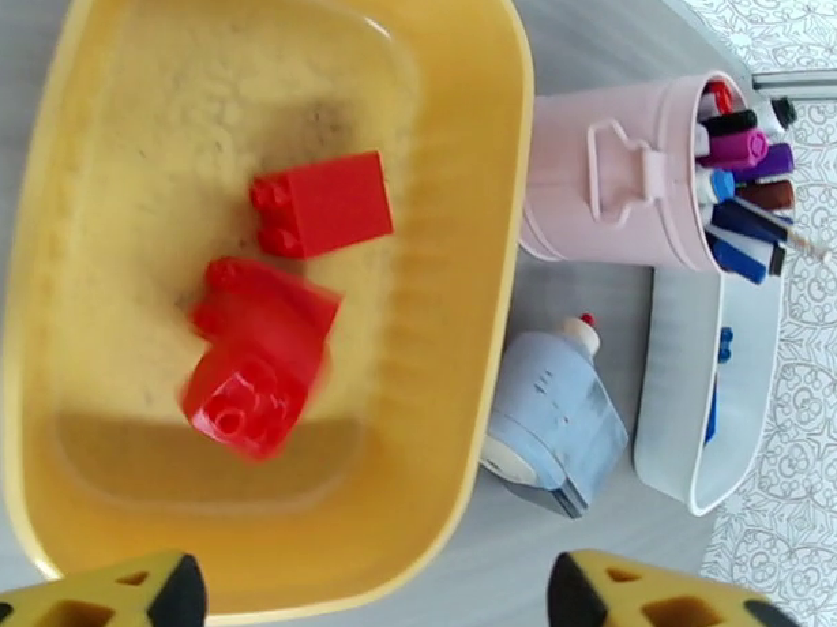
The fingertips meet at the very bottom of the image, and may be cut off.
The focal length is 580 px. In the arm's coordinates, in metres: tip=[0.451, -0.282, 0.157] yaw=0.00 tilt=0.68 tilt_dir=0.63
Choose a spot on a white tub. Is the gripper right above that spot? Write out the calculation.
White tub: pixel (675, 458)
Spot straight below the gripper: (161, 413)
Gap right in the picture ≈ 0.315 m
Gap up in the picture ≈ -0.072 m
Picture right, in the arm's axes = (cos(yaw), sin(yaw)) = (cos(0.00), sin(0.00)) = (1.000, 0.000)
Picture up, in the arm's axes = (-sin(yaw), cos(yaw)) = (0.000, 1.000)
Move = gap right × picture right + gap up × picture up = 0.315 × (1.000, 0.000) + (-0.072) × (0.000, 1.000) = (0.315, -0.072) m
Target = tip + move = (0.451, -0.282) + (0.315, -0.072) = (0.766, -0.354) m
Length of the move = √(0.315² + (-0.072)²) = 0.323 m
Lined up (within 0.02 m)? 0.323 ≥ 0.02, so no
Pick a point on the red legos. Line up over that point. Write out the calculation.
Red legos: pixel (266, 363)
Spot straight below the gripper: (161, 413)
Gap right in the picture ≈ 0.022 m
Gap up in the picture ≈ 0.026 m
Picture right, in the arm's axes = (cos(yaw), sin(yaw)) = (cos(0.00), sin(0.00)) = (1.000, 0.000)
Picture up, in the arm's axes = (-sin(yaw), cos(yaw)) = (0.000, 1.000)
Move = gap right × picture right + gap up × picture up = 0.022 × (1.000, 0.000) + 0.026 × (0.000, 1.000) = (0.022, 0.026) m
Target = tip + move = (0.451, -0.282) + (0.022, 0.026) = (0.473, -0.256) m
Length of the move = √(0.022² + 0.026²) = 0.034 m
Lined up to begin with (within 0.02 m)? 0.034 ≥ 0.02, so no
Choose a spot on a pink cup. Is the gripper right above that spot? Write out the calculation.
Pink cup: pixel (600, 186)
Spot straight below the gripper: (161, 413)
Gap right in the picture ≈ 0.160 m
Gap up in the picture ≈ 0.091 m
Picture right, in the arm's axes = (cos(yaw), sin(yaw)) = (cos(0.00), sin(0.00)) = (1.000, 0.000)
Picture up, in the arm's axes = (-sin(yaw), cos(yaw)) = (0.000, 1.000)
Move = gap right × picture right + gap up × picture up = 0.160 × (1.000, 0.000) + 0.091 × (0.000, 1.000) = (0.160, 0.091) m
Target = tip + move = (0.451, -0.282) + (0.160, 0.091) = (0.611, -0.191) m
Length of the move = √(0.160² + 0.091²) = 0.184 m
Lined up (within 0.02 m)? 0.184 ≥ 0.02, so no
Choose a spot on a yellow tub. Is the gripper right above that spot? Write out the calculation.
Yellow tub: pixel (515, 145)
Spot straight below the gripper: (161, 413)
Gap right in the picture ≈ 0.114 m
Gap up in the picture ≈ 0.101 m
Picture right, in the arm's axes = (cos(yaw), sin(yaw)) = (cos(0.00), sin(0.00)) = (1.000, 0.000)
Picture up, in the arm's axes = (-sin(yaw), cos(yaw)) = (0.000, 1.000)
Move = gap right × picture right + gap up × picture up = 0.114 × (1.000, 0.000) + 0.101 × (0.000, 1.000) = (0.114, 0.101) m
Target = tip + move = (0.451, -0.282) + (0.114, 0.101) = (0.565, -0.181) m
Length of the move = √(0.114² + 0.101²) = 0.152 m
Lined up (within 0.02 m)? 0.152 ≥ 0.02, so no
